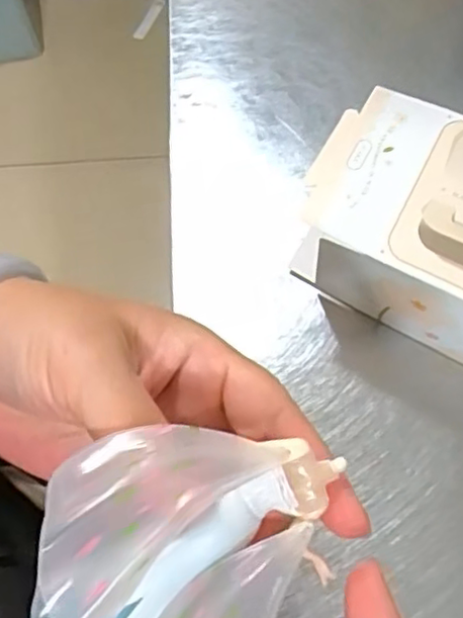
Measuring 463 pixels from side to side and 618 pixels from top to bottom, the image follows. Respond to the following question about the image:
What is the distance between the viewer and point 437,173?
0.425 meters

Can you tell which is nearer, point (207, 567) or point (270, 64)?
point (207, 567)

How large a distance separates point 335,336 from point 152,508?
0.344 metres

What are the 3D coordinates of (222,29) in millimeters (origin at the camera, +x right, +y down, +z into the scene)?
(-9, -280, 623)

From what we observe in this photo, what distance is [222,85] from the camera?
23.50 inches

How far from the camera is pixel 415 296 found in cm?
42.7

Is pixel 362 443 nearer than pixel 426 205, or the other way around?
pixel 426 205

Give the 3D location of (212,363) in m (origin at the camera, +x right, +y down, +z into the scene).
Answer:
(-0.006, 0.017, 0.220)

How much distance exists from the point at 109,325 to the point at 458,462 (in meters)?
0.340

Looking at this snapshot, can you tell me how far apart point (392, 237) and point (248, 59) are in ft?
0.954

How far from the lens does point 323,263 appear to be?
17.92 inches

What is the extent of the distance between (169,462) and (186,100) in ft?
1.559

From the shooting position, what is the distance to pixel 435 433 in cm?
47.6

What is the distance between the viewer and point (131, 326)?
22.0 centimetres

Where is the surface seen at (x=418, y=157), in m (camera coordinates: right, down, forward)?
(0.131, -0.106, 0.434)

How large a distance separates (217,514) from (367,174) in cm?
29.8

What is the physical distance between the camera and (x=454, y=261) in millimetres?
402

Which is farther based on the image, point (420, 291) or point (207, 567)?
point (420, 291)

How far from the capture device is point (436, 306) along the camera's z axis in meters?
0.425

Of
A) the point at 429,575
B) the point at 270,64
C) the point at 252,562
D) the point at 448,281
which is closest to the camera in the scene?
the point at 252,562

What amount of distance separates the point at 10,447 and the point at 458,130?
0.351 meters

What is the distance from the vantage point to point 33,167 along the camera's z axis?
1629 millimetres

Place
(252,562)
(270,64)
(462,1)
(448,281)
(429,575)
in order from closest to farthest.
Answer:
(252,562) → (448,281) → (429,575) → (270,64) → (462,1)
